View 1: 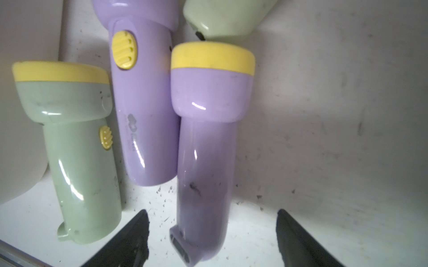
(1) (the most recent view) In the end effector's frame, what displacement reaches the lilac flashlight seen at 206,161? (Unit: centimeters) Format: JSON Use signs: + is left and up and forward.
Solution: {"left_cm": 0.4, "up_cm": 3.6, "forward_cm": 0.6}
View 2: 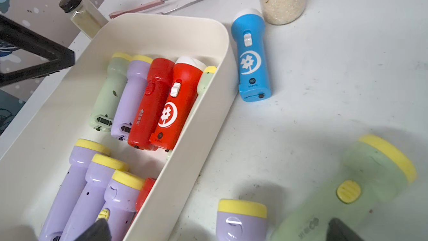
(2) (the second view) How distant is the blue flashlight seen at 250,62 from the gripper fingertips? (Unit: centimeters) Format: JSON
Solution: {"value_cm": 20.4}
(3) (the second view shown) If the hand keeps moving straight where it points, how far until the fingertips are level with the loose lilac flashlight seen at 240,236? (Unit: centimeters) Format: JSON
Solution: {"value_cm": 5.1}
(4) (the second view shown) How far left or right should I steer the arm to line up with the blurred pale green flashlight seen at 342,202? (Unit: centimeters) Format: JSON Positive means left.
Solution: {"left_cm": -9.3}
